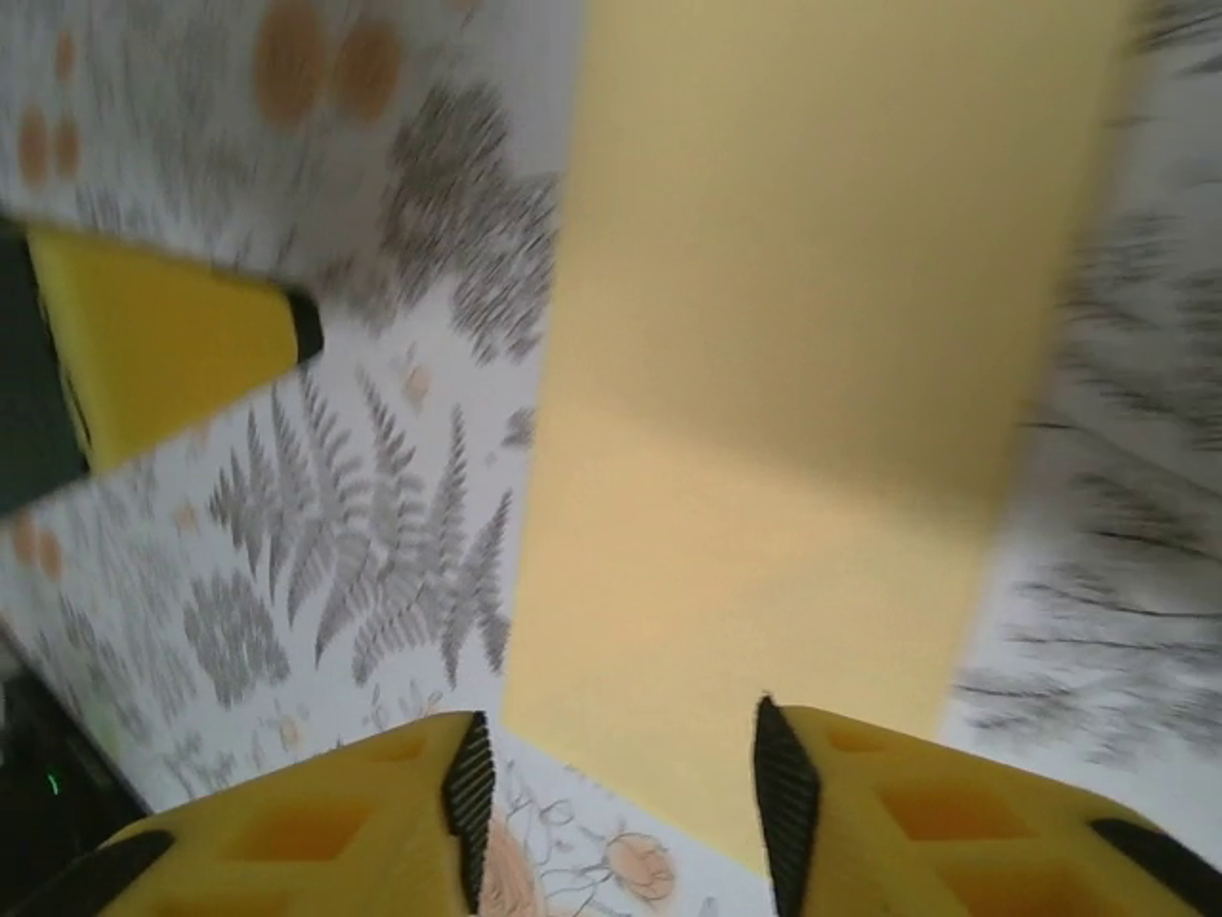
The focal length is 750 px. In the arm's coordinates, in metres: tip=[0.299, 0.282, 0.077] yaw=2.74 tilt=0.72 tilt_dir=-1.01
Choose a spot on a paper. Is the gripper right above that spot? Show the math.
Paper: at (825, 199)
Going straight down, the gripper lands at: (818, 622)
Gap right in the image ≈ 0.002 m
Gap up in the image ≈ 0.081 m
Image right, in the arm's axes = (cos(yaw), sin(yaw)) = (cos(2.74), sin(2.74)) = (-0.920, 0.391)
Image up, in the arm's axes = (-sin(yaw), cos(yaw)) = (-0.391, -0.920)
Move = gap right × image right + gap up × image up = 0.002 × (-0.920, 0.391) + 0.081 × (-0.391, -0.920) = (-0.034, -0.074) m
New position = tip + move = (0.299, 0.282) + (-0.034, -0.074) = (0.265, 0.208) m
Distance to move = √((-0.034)² + (-0.074)²) = 0.081 m
Lined up (within 0.02 m)? 0.081 ≥ 0.02, so no
